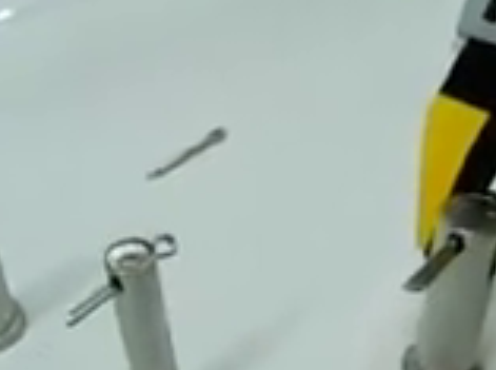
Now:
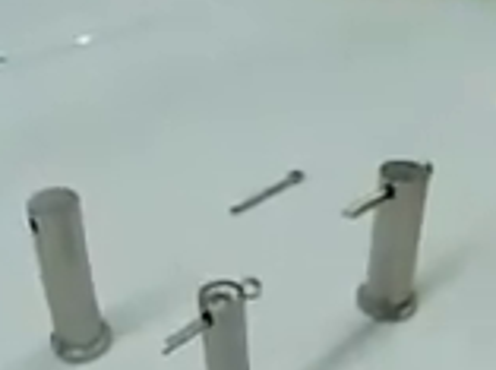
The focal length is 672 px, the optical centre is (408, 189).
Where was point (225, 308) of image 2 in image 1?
[136, 271]
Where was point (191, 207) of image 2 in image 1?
[107, 175]
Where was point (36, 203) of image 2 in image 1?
out of view
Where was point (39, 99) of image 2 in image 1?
out of view
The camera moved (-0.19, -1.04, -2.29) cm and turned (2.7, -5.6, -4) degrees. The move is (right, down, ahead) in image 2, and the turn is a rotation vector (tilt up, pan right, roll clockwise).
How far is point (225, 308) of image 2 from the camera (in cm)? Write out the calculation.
Same point in image 1: (136, 271)
Lens distortion: too large to triangulate
Depth by eye ≈ 18.0 cm
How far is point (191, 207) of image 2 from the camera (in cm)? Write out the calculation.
Same point in image 1: (107, 175)
Lens distortion: too large to triangulate
Depth by eye ≈ 33.3 cm
